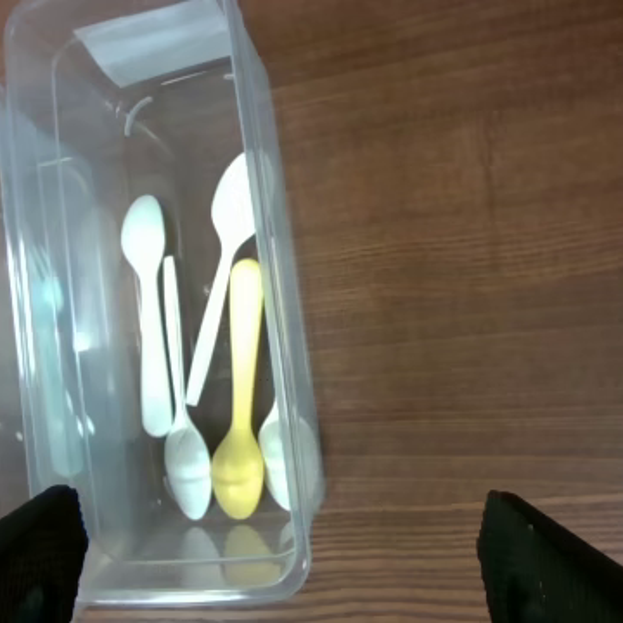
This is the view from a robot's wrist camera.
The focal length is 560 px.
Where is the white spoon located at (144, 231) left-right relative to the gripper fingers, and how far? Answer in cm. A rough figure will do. Estimate: 9cm left.
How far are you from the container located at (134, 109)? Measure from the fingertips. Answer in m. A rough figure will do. About 0.36m.
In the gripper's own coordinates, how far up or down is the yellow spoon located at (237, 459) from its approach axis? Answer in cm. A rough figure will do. Move the gripper 15cm down.
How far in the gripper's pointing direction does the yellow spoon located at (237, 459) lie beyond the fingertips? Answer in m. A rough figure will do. 0.20m more.
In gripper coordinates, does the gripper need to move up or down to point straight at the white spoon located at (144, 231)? You'd move down.
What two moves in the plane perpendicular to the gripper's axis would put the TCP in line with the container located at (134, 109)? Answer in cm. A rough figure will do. Move the gripper 11cm left and 4cm up.
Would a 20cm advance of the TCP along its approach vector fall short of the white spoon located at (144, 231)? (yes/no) Yes.
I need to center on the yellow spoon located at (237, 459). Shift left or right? Left, as far as I can tell.
